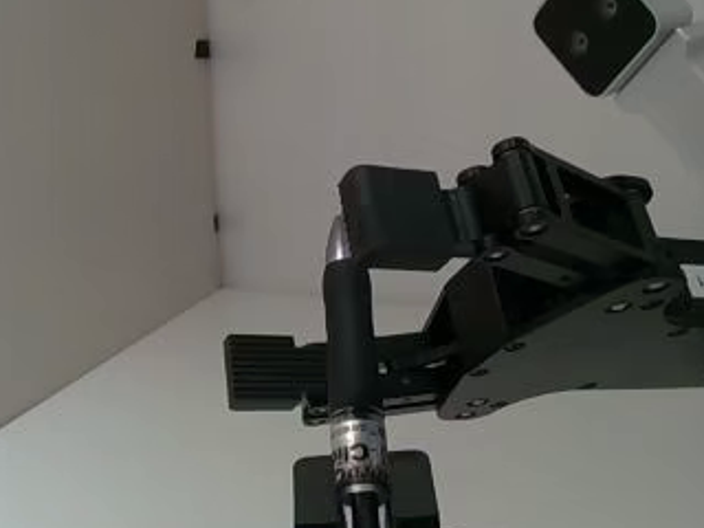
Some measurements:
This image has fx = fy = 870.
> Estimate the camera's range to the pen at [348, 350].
About 18.5 cm.
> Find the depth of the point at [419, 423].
About 64.5 cm.
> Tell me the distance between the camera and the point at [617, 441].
About 62.1 cm.
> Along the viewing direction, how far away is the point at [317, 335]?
About 81.7 cm.
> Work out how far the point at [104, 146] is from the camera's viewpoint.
About 70.2 cm.
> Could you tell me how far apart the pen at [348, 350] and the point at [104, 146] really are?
About 56.8 cm.
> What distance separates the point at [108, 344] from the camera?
About 74.5 cm.
